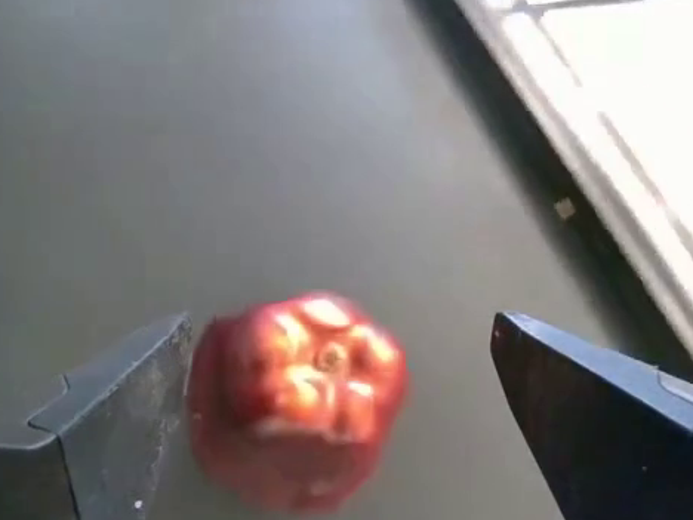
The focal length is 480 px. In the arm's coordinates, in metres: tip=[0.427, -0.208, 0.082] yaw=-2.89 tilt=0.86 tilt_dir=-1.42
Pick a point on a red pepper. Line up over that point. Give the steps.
Red pepper: pixel (299, 378)
Going straight down, the gripper lands at: (333, 376)
Offset right in the image: about -0.010 m
Offset up in the image: about -0.002 m
Image right, in the arm's axes = (cos(yaw), sin(yaw)) = (cos(-2.89), sin(-2.89)) = (-0.969, -0.249)
Image up, in the arm's axes = (-sin(yaw), cos(yaw)) = (0.249, -0.969)
Move = offset right * image right + offset up * image up = -0.010 * (-0.969, -0.249) + (-0.002) * (0.249, -0.969) = (0.009, 0.004) m
New position = tip + move = (0.427, -0.208) + (0.009, 0.004) = (0.436, -0.204) m
Length of the move = sqrt(0.009^2 + 0.004^2) = 0.010 m
Lined up to begin with (within 0.02 m)? 0.010 < 0.02, so yes
